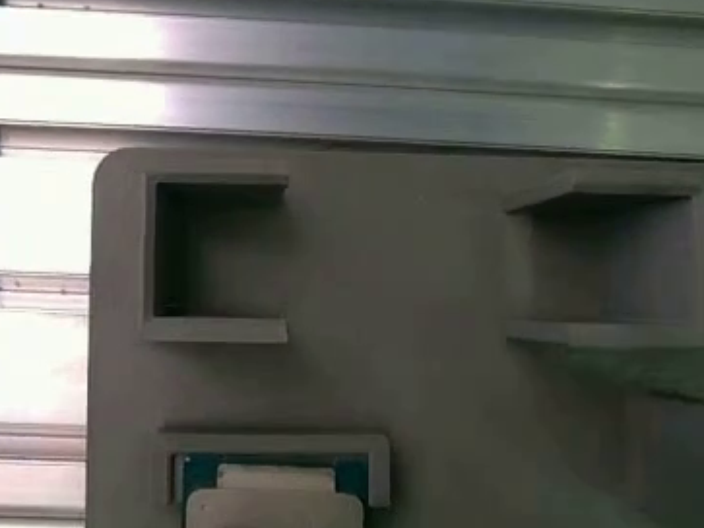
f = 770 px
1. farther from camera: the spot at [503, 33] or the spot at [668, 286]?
the spot at [503, 33]
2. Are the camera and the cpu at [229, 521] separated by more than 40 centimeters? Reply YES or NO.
NO
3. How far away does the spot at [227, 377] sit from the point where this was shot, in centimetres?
19.6 centimeters
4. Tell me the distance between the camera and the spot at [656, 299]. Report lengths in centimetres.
19.0 centimeters
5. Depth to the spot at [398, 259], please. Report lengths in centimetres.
20.5 centimeters
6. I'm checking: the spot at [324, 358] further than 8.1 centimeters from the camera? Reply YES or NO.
YES
